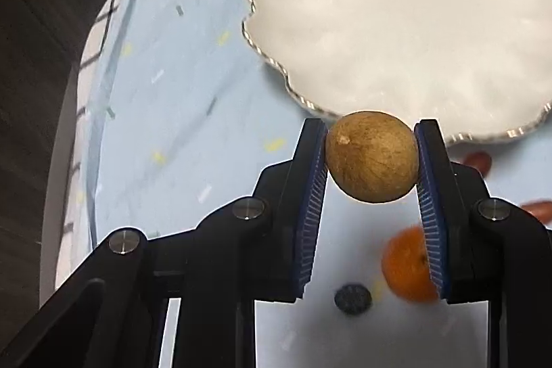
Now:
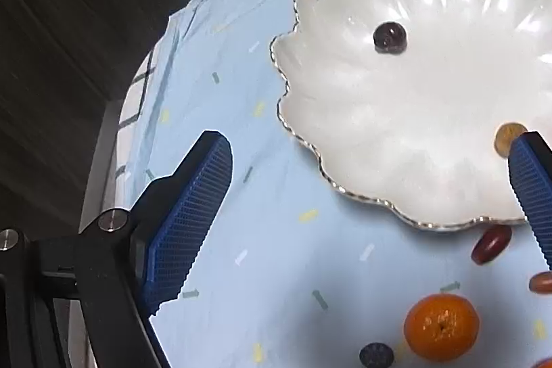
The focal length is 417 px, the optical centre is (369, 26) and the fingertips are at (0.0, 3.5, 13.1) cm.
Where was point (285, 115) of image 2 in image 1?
[250, 33]
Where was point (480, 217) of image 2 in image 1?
[459, 135]
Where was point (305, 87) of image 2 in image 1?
[272, 10]
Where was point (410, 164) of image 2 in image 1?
[383, 85]
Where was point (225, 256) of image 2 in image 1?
[189, 192]
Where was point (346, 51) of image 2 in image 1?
out of view
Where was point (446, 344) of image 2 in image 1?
[427, 282]
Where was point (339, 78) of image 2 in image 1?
[308, 3]
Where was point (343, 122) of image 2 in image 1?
[313, 46]
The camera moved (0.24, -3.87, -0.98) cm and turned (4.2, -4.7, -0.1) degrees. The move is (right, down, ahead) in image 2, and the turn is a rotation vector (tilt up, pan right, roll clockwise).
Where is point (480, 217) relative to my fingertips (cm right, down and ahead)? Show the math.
Same point in image 1: (459, 135)
Lens distortion: too large to triangulate
Depth by eye ≈ 22.7 cm
Right of the camera ≈ 6.7 cm
Down from the camera ≈ 11.5 cm
Offset = (right, down, depth) − fingertips = (6.7, 11.5, 22.7) − (0.0, 3.5, 13.1) = (6.7, 8.0, 9.6) cm
Would closing now pinch that exact spot? no
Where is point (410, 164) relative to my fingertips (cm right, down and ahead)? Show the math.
Same point in image 1: (383, 85)
Lens distortion: too large to triangulate
Depth by eye ≈ 30.8 cm
Right of the camera ≈ 3.2 cm
Down from the camera ≈ 10.6 cm
Offset = (right, down, depth) − fingertips = (3.2, 10.6, 30.8) − (0.0, 3.5, 13.1) = (3.2, 7.1, 17.7) cm
Would closing now pinch that exact spot? no
